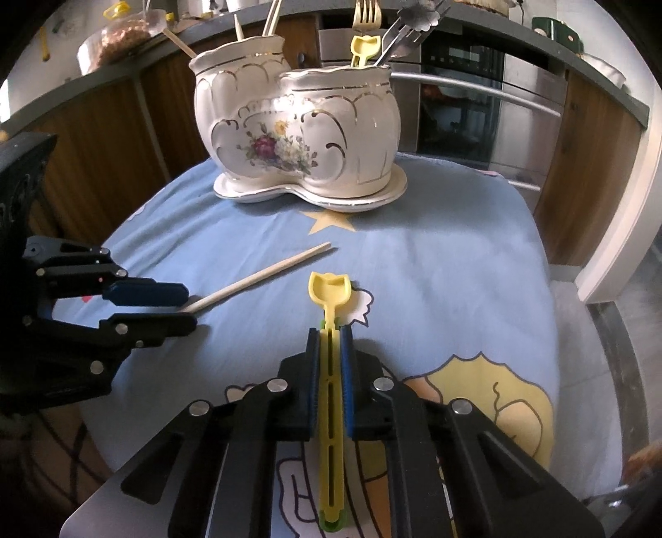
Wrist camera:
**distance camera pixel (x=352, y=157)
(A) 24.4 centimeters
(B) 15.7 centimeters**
B

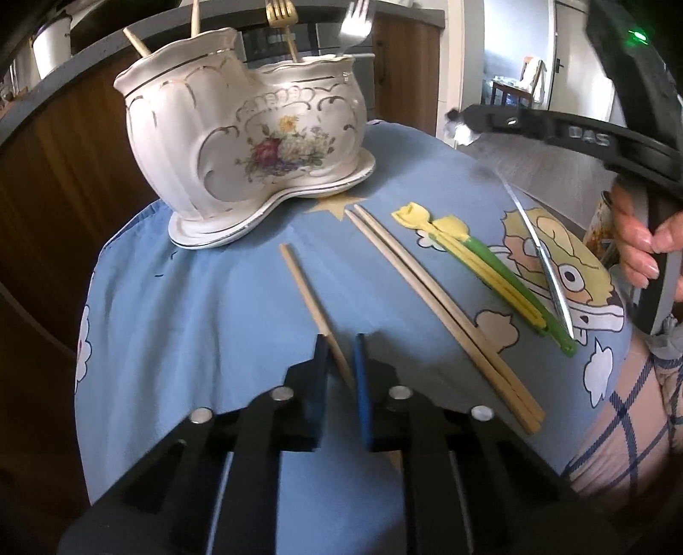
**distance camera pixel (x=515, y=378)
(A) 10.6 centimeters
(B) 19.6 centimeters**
A

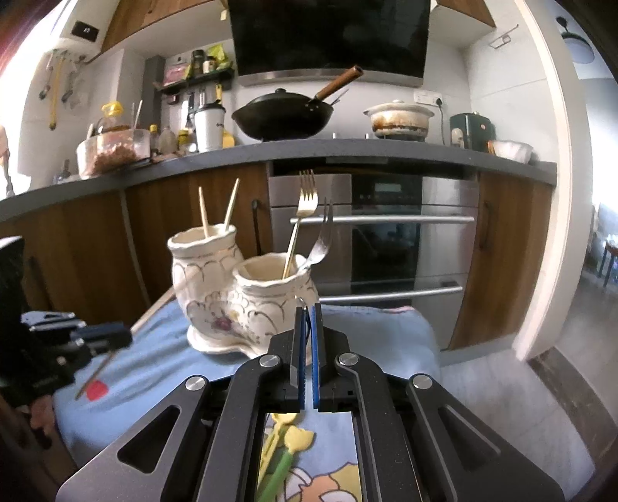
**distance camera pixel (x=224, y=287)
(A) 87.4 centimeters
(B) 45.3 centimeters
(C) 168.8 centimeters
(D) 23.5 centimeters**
D

